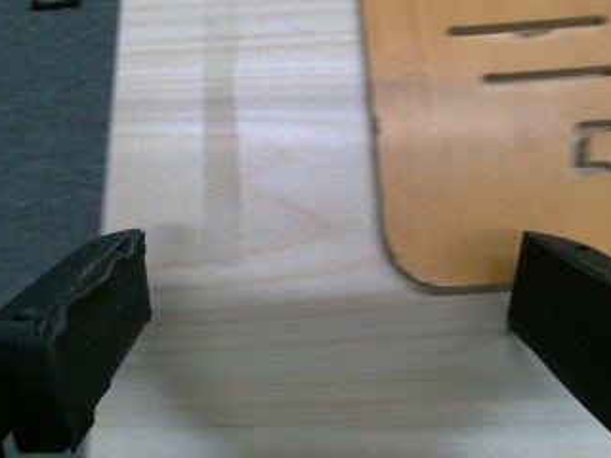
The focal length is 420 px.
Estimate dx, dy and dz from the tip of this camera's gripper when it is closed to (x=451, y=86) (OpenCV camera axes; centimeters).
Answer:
(3.4, -4.7, 0.1)

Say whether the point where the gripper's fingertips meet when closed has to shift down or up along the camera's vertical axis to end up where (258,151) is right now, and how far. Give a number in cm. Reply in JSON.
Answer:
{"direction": "up", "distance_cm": 2.8}

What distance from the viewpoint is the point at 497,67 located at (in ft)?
0.379

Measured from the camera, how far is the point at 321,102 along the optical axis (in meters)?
0.114

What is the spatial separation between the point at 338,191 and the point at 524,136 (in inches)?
2.03

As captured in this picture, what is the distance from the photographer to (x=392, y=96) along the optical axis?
0.114 m

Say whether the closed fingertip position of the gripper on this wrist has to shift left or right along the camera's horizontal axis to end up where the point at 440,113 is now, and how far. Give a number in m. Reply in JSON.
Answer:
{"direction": "right", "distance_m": 0.030}

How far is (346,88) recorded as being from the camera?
115mm

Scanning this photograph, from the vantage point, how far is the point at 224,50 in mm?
118

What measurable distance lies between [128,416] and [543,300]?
96mm

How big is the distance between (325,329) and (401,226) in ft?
0.107

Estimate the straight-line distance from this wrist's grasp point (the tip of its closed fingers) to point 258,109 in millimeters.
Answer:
45

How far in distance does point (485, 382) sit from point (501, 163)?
56 millimetres

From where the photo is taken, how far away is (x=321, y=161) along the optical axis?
0.111m

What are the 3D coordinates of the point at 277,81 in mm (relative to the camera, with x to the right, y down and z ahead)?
(-8, -41, 116)

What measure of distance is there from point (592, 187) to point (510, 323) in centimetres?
4.2

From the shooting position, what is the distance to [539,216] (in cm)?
10.7

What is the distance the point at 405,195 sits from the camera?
0.357ft

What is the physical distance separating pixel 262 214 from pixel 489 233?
0.058 metres

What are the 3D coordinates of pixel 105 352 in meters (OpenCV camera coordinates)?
(-0.035, 0.022, 0.072)

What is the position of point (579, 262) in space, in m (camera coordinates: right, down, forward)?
(0.047, 0.006, 0.073)

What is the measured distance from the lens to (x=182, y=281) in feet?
0.345
